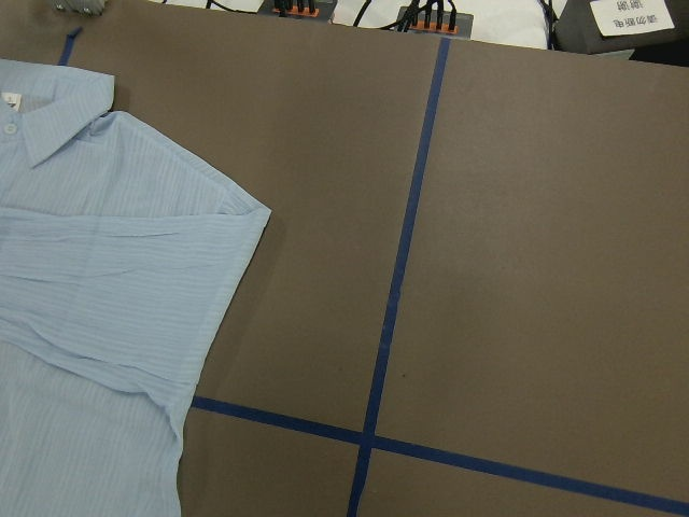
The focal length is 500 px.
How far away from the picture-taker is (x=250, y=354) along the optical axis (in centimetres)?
43.8

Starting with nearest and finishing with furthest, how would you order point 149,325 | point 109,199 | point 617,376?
point 617,376
point 149,325
point 109,199

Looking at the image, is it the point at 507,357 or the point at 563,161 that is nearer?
the point at 507,357

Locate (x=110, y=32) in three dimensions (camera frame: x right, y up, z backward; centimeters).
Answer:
(-25.9, 24.6, -54.5)

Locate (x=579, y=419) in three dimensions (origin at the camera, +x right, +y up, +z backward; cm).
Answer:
(19.0, -13.2, -40.4)

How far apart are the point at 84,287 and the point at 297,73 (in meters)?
0.296

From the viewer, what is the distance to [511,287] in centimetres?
43.8

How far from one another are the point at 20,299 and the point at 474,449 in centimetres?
42.8

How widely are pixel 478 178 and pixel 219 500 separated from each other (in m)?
0.361

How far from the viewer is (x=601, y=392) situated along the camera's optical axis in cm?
40.9

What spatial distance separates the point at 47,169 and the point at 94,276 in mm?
131

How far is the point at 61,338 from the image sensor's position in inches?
17.75

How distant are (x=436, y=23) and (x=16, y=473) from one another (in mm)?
630

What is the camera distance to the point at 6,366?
446mm

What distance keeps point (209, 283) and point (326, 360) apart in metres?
0.129

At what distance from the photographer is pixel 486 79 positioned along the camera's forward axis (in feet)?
1.628

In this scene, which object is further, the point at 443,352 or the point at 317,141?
the point at 317,141

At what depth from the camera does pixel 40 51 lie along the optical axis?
1.791ft

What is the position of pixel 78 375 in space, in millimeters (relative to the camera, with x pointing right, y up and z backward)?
(-237, -105, -440)

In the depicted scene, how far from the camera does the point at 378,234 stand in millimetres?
461

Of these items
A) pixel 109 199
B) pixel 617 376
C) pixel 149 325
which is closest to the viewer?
pixel 617 376

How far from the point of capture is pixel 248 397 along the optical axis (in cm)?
42.7

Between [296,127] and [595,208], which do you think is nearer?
[595,208]
